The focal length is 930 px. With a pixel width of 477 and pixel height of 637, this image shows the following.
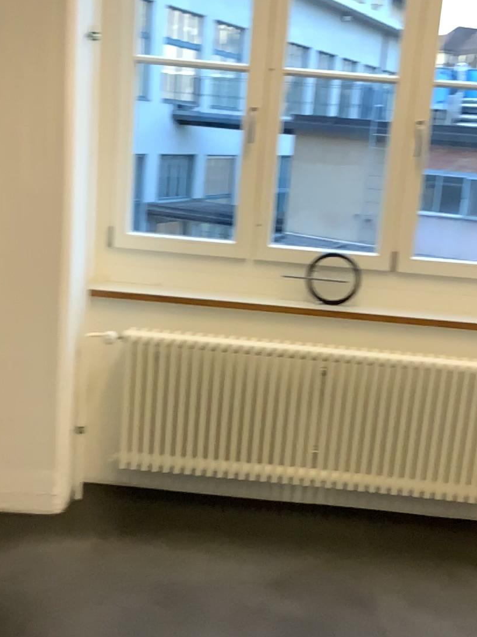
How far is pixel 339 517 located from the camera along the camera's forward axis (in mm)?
3940

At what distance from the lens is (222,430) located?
390 cm

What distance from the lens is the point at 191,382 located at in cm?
388

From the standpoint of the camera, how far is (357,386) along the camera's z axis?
12.5ft

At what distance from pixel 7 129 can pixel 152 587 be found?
1742 millimetres

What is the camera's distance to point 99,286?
4.00 metres

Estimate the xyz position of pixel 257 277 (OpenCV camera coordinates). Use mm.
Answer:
(82, -180, 4094)

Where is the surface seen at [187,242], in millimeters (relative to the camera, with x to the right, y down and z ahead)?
(-228, -338, 4159)

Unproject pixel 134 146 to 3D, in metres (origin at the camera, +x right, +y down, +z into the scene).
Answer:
(-0.44, -0.74, 4.01)

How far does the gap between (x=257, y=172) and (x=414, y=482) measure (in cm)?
147

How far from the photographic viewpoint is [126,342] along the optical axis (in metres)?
3.86

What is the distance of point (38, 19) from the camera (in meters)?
3.37

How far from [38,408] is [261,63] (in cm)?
168

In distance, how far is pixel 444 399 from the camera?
379cm

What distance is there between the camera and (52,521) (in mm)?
3702
